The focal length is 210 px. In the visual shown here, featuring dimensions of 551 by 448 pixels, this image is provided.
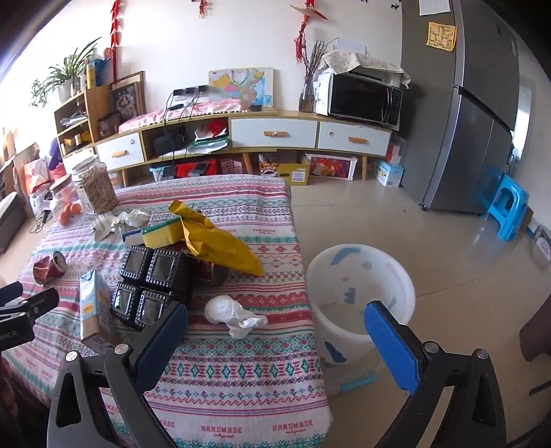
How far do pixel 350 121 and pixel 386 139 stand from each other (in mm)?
269

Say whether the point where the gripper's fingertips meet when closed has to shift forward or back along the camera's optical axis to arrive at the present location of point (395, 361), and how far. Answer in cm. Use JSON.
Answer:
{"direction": "back", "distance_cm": 6.0}

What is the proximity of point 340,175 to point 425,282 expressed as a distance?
2.836 feet

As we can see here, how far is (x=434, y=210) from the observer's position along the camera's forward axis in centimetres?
111.2

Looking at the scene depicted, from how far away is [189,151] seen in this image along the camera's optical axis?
1.024m

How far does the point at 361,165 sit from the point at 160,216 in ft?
4.224

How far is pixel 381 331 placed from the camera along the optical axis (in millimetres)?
86

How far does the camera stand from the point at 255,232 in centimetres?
37.5

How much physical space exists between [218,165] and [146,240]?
1068mm

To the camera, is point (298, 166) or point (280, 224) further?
point (298, 166)

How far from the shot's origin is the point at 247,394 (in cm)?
17.7

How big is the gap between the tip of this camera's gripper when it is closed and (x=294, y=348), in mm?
130

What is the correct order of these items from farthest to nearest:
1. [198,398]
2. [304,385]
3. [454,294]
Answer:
1. [454,294]
2. [304,385]
3. [198,398]

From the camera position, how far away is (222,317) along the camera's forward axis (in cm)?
21.9

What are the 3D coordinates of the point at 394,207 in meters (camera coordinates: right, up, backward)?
(0.682, 0.202, -1.087)

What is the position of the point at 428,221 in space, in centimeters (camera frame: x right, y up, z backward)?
(88.9, 12.7, -101.5)

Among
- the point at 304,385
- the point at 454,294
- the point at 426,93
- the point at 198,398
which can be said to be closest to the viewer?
the point at 198,398

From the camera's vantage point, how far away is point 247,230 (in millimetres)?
378

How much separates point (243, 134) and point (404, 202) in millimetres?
1043

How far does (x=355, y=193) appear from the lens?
3.860 feet

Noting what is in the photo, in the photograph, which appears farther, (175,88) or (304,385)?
(175,88)

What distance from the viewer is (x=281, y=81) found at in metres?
1.060

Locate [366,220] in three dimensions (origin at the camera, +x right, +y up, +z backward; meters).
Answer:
(0.441, 0.110, -0.977)

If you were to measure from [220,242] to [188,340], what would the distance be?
0.425 ft

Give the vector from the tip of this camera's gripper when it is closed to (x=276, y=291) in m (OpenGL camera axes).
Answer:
(-0.002, -0.031, -0.158)

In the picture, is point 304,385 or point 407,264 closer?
point 304,385

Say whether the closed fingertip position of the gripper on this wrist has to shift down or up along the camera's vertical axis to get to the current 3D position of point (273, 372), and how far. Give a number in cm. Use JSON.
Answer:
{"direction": "down", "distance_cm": 10.6}
